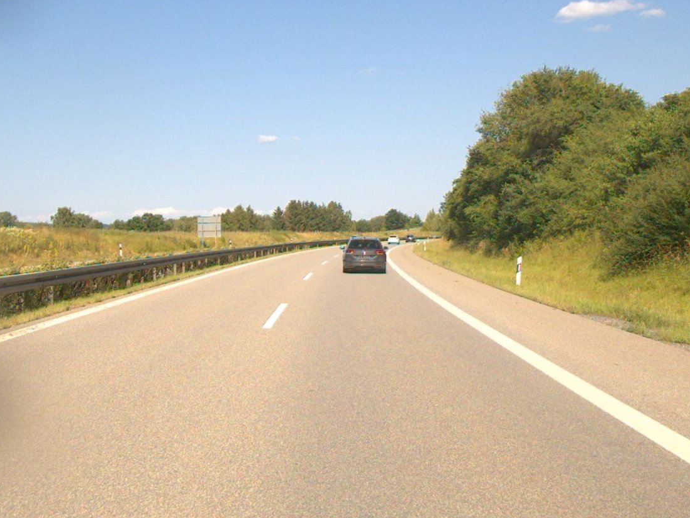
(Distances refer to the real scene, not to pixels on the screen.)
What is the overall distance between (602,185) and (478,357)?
28.3 metres

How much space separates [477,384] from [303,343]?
4269 mm

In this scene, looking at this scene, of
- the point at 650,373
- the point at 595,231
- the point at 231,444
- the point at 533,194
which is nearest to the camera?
the point at 231,444

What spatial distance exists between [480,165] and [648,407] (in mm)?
64640

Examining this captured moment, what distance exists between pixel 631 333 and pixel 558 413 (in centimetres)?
776

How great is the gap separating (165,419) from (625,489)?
387 cm

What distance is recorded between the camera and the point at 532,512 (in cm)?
575

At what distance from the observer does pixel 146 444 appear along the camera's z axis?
24.2 ft

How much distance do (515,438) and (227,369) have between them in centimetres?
458

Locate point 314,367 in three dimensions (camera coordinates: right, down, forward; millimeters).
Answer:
(-356, 1193, 11762)

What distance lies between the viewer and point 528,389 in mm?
10287

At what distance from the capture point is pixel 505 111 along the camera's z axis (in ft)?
224

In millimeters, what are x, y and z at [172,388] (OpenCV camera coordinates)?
(-1678, 1202, 9928)

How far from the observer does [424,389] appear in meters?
10.2

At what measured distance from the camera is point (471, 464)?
6.86 m

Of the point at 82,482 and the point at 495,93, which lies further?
the point at 495,93

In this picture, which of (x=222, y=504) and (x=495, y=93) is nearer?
(x=222, y=504)

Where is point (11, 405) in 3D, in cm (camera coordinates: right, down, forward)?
(-294, 122, 898)

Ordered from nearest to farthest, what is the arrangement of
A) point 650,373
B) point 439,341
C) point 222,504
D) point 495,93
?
point 222,504 → point 650,373 → point 439,341 → point 495,93

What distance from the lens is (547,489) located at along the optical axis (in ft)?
20.3

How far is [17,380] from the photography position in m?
10.4

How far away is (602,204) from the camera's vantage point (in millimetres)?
39557

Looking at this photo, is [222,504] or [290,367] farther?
[290,367]
